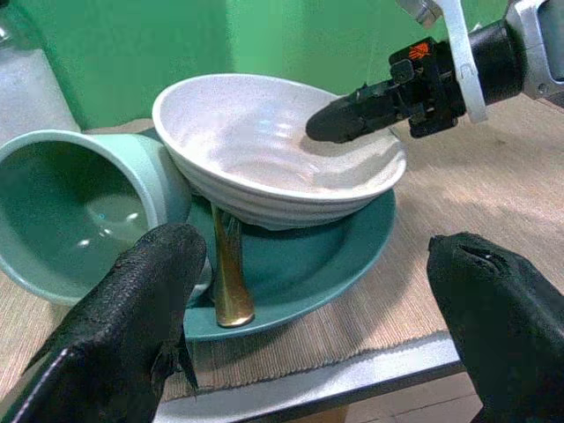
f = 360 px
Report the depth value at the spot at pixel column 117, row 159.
Looks like 149mm.

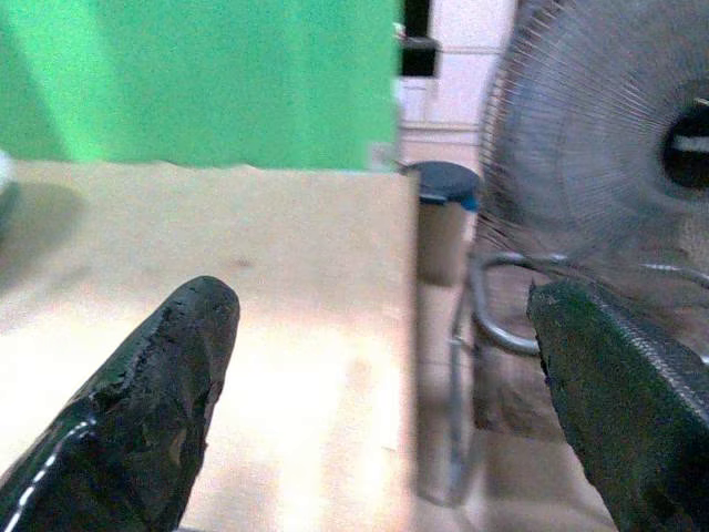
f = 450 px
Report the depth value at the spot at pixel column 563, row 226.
Looks like 569mm.

